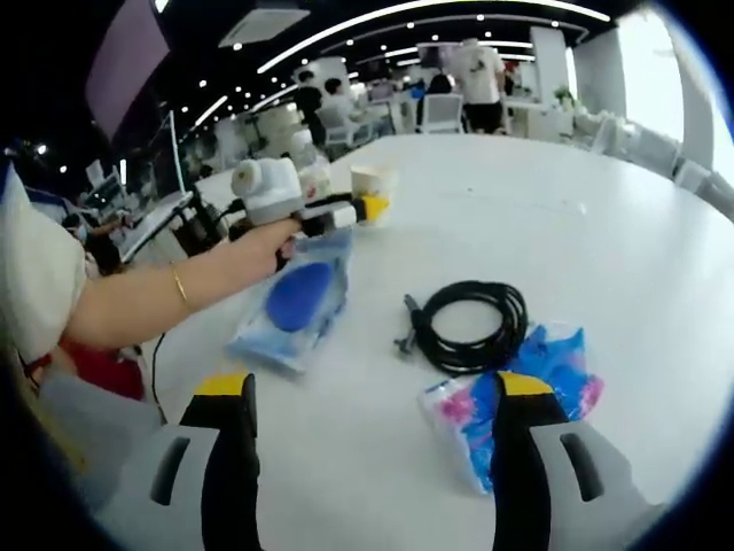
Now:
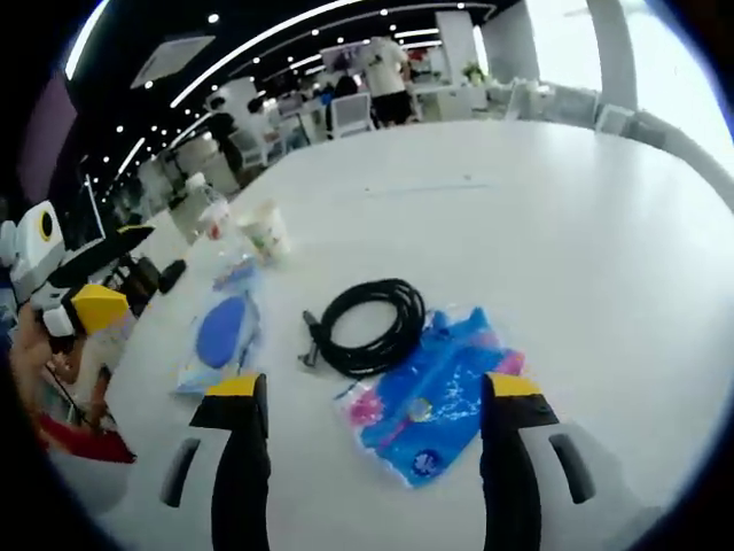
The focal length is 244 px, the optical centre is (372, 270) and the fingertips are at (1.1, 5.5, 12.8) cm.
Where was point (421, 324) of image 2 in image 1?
[523, 334]
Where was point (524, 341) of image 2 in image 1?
[607, 369]
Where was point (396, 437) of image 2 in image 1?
[483, 443]
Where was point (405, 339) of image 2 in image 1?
[504, 346]
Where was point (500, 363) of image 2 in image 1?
[585, 387]
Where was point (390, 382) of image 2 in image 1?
[485, 386]
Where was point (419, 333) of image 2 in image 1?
[519, 343]
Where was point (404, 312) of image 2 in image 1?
[512, 320]
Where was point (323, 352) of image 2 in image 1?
[419, 341]
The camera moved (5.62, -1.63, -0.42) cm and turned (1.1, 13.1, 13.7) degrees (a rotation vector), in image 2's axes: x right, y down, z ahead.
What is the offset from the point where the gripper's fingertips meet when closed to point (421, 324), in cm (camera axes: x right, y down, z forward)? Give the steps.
Same point in image 1: (523, 334)
Lens distortion: too large to triangulate
Depth ≈ 20.8 cm
Right of the camera ≈ 4.3 cm
Down from the camera ≈ 4.7 cm
From the fingertips = (right, down, depth) - fingertips = (4.3, 4.7, 20.8) - (1.1, 5.5, 12.8) = (3.2, -0.8, 8.0) cm
Between the fingers? no
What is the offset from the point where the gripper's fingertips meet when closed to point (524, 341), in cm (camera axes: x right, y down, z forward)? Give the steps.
Same point in image 1: (607, 369)
Lens distortion: too large to triangulate
Depth ≈ 17.8 cm
Right of the camera ≈ 13.4 cm
Down from the camera ≈ 6.2 cm
From the fingertips = (right, down, depth) - fingertips = (13.4, 6.2, 17.8) - (1.1, 5.5, 12.8) = (12.3, 0.7, 5.0) cm
Between the fingers? no
